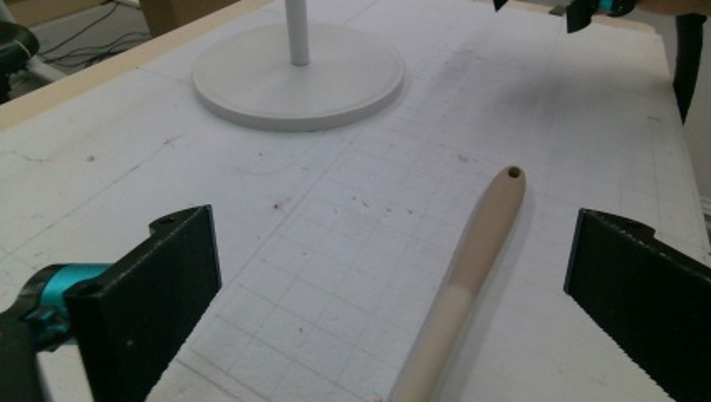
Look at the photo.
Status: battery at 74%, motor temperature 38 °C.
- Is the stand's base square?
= No, it's round.
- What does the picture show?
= A robot gripper's two black jaws are over a white, grid-marked table with a long wooden handle and a round white stand base on it.
- What distance is the handle at [482, 243] from the camera at in centimetres?
= 21.0
- How much distance separates the camera from point [371, 245] in centimetres?
= 22.3
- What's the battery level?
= The battery is at 74%.
